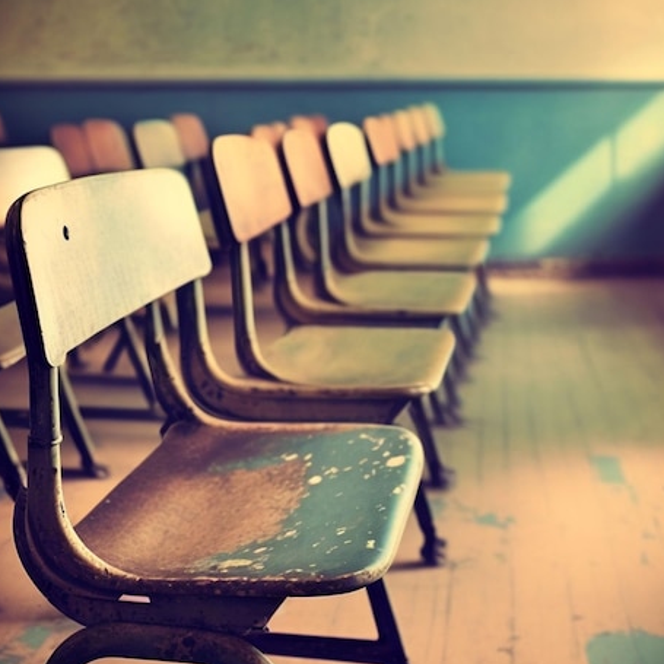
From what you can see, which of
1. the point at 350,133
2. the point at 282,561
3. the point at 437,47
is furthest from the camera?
the point at 437,47

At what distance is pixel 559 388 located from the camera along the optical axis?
3.66 meters

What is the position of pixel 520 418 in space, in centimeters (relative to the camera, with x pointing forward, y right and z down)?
(334, 54, 25)

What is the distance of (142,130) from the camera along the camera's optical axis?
13.2ft

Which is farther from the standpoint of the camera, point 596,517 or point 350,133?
point 350,133

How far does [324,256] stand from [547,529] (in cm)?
81

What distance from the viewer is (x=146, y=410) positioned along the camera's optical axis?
11.0ft

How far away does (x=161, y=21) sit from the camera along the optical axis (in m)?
5.82

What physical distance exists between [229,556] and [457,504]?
1.43m

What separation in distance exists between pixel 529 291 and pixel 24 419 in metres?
3.02

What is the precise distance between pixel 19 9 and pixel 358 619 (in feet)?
15.4

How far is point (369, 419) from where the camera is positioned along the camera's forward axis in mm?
1964

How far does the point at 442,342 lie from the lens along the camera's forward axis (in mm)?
2281

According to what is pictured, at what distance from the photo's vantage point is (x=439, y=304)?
8.83 feet

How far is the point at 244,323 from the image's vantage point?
2.09 m

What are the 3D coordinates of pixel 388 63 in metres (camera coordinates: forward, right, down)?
(5.71, 0.28, -1.30)

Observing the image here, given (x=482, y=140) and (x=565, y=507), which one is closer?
(x=565, y=507)

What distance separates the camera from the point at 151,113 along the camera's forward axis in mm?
5947

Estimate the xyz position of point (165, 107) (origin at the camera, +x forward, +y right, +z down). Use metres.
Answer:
(5.93, -0.83, -1.13)

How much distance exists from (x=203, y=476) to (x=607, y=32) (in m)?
4.54

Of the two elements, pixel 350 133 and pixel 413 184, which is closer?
pixel 350 133

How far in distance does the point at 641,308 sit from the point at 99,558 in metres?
3.98

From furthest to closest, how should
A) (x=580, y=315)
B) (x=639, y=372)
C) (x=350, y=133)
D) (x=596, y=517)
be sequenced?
1. (x=580, y=315)
2. (x=639, y=372)
3. (x=350, y=133)
4. (x=596, y=517)
